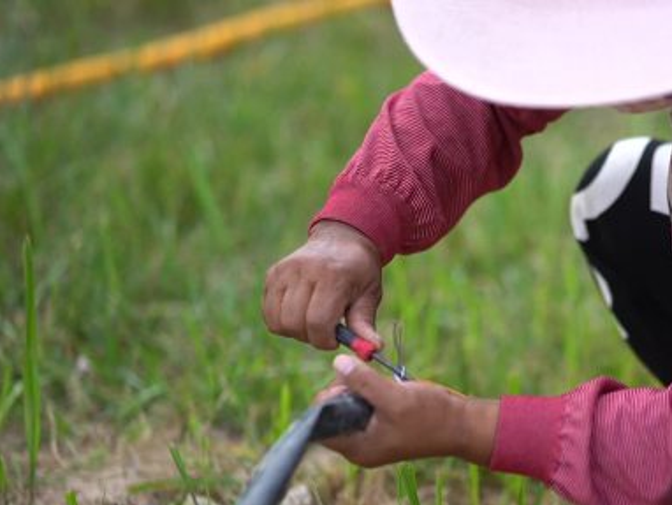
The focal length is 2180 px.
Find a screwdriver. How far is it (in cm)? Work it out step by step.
Position in the image: (368, 351)
Edge pixels: (335, 328), (409, 379)
Size in pixels = √((409 − 335)² + (379 − 328)²) = 90 px
Physical size ≈ 6.8 cm
Depth = focal length × physical size / size in pixels = 2180 × 6.8 / 90 = 164.7 cm
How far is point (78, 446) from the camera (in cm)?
217.4
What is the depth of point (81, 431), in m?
2.193
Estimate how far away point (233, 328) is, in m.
2.395
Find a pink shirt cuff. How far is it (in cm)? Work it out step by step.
Position in the image: (528, 437)
Edge pixels: (521, 474), (535, 396)
Size in pixels = √((535 − 521)² + (474 − 396)²) = 79 px
Physical size ≈ 5.8 cm
Depth = focal length × physical size / size in pixels = 2180 × 5.8 / 79 = 160.1 cm
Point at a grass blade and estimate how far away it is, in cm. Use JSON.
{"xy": [30, 368], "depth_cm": 194.7}
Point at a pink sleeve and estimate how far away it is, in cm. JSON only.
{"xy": [628, 428], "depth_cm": 161.4}
